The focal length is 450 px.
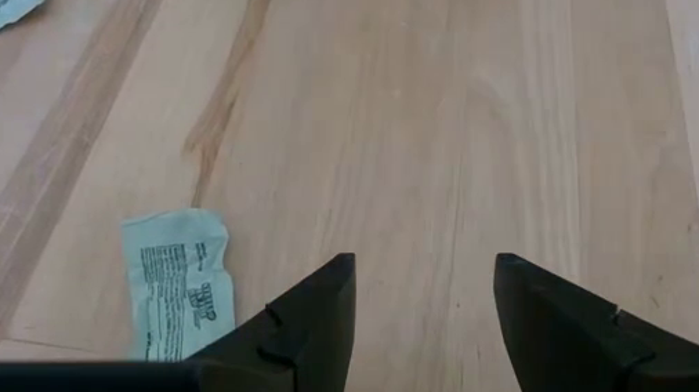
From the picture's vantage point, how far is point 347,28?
19.8cm

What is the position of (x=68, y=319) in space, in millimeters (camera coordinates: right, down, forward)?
(-91, 40, 150)

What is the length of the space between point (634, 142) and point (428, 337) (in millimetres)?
117

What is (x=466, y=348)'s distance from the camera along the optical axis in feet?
0.470

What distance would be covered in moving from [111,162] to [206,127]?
0.037 meters

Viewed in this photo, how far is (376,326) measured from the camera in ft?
0.482

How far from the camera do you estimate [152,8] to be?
0.203 meters

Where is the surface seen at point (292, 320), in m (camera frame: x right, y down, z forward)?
(-0.009, 0.020, 0.071)

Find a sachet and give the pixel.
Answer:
(184, 304)

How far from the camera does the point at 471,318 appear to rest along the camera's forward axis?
0.483ft

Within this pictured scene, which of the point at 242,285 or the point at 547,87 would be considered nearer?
the point at 242,285

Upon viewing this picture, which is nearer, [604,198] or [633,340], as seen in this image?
[633,340]

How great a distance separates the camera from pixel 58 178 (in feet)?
0.559

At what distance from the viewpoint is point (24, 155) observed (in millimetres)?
174

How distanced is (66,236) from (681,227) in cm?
22.3

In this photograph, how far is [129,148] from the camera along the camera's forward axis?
17.5 centimetres

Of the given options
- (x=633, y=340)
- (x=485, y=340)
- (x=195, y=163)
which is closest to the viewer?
(x=633, y=340)

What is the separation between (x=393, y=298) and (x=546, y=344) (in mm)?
77
